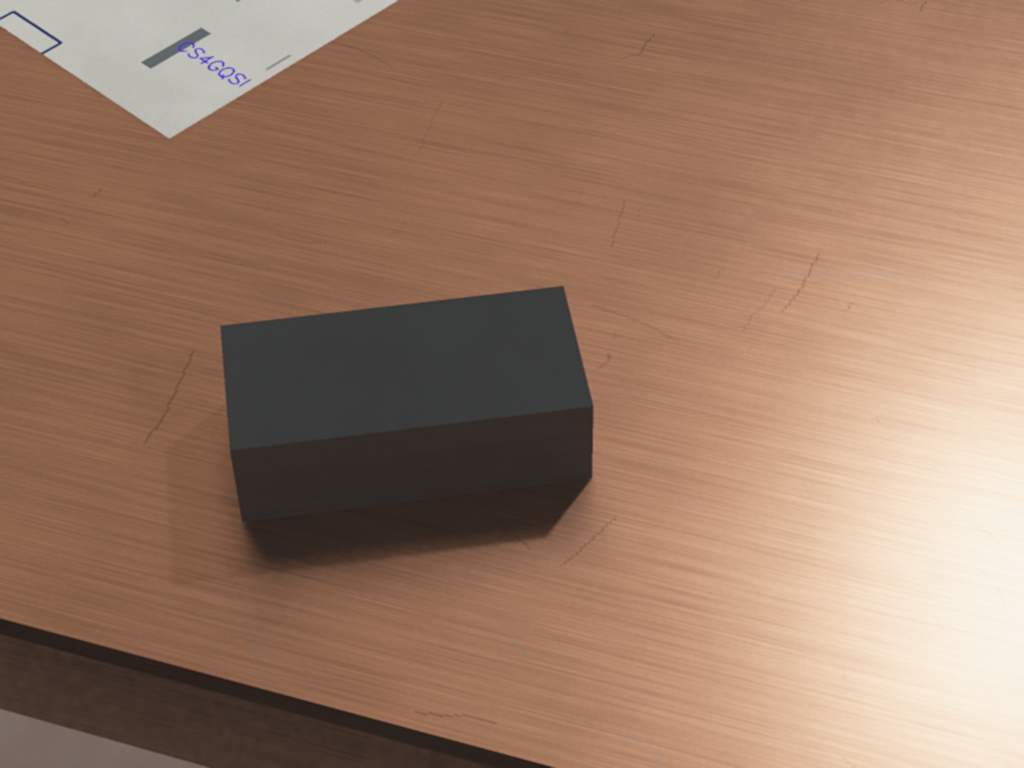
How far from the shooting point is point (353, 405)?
38.7 cm

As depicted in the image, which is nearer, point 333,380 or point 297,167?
point 333,380

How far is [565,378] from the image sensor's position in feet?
1.284

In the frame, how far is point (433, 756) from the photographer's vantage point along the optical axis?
36.1cm

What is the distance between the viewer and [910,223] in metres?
0.451

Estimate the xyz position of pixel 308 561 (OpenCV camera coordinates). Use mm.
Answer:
(-38, 33, 387)

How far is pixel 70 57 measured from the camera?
497 mm

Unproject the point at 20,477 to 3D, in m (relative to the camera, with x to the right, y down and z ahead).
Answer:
(-0.096, 0.018, 0.403)

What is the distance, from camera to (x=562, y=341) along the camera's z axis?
1.307ft

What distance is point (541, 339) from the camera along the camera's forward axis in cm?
39.9

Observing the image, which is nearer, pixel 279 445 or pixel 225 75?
pixel 279 445

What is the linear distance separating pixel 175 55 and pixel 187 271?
0.253 feet

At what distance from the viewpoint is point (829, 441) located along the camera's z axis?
0.407 metres

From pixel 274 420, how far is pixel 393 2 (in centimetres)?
16.2

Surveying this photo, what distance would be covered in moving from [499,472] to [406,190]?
0.092 metres

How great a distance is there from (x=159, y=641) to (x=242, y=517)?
1.22 inches

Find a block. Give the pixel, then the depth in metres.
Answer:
[405, 403], 0.387 metres

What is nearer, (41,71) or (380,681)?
(380,681)
